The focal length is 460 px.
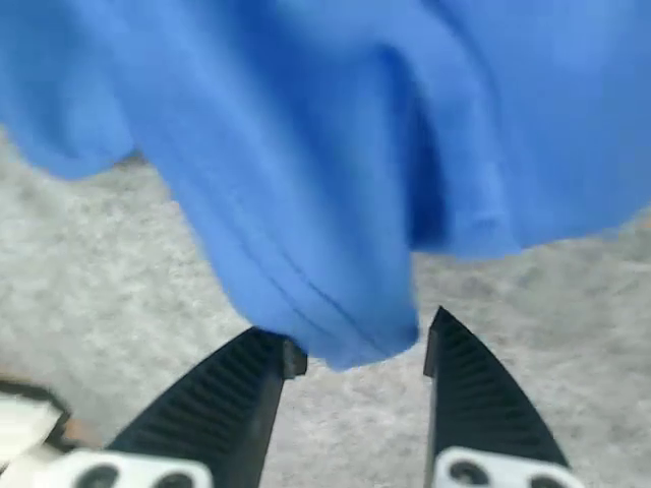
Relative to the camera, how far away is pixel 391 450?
7.76 inches

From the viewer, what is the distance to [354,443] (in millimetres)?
198

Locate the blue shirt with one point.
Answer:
(306,183)

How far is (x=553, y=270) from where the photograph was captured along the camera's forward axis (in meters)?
0.134

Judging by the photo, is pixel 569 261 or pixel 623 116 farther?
pixel 569 261

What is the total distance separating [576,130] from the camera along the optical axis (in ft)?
0.348

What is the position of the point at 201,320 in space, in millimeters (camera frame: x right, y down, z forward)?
(-50, 28, 171)

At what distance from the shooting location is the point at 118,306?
0.573ft

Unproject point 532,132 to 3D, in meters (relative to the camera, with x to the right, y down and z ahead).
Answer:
(0.046, -0.026, 0.107)

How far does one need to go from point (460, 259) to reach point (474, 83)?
53 millimetres

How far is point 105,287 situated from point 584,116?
0.532 feet

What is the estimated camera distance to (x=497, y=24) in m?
0.098

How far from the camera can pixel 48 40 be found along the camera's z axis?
11.1cm

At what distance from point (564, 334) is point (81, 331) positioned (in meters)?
0.181

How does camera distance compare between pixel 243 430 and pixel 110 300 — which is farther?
pixel 110 300

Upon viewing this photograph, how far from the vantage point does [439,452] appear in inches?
3.11

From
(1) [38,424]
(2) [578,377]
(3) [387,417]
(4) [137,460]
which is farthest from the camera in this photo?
(1) [38,424]

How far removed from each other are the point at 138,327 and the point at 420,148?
13.1 cm
